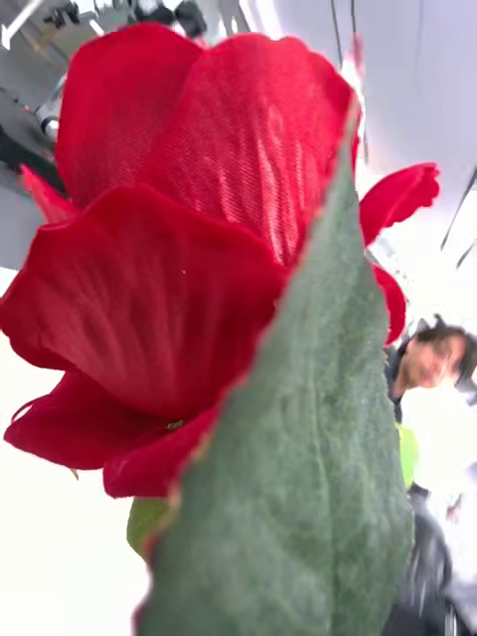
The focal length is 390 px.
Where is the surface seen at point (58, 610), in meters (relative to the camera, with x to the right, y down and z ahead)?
(-0.148, 0.243, 0.320)

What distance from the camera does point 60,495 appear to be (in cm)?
38.8

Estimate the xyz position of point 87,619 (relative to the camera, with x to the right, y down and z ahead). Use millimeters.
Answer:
(-129, 263, 335)

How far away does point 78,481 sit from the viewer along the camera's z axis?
0.417 metres

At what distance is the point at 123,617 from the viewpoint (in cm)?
36.3

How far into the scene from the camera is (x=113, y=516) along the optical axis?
42.8 centimetres

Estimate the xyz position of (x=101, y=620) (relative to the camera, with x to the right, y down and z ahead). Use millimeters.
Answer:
(-120, 271, 345)

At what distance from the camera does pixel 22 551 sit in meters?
0.325

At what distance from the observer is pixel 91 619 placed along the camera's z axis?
338 millimetres

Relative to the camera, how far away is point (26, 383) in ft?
1.448

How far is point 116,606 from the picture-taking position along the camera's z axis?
36.4 cm

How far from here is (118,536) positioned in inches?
16.37
